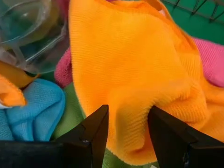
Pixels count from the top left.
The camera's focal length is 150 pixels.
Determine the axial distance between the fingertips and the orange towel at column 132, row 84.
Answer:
1.7 centimeters
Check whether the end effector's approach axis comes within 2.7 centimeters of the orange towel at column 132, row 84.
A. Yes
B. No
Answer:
A
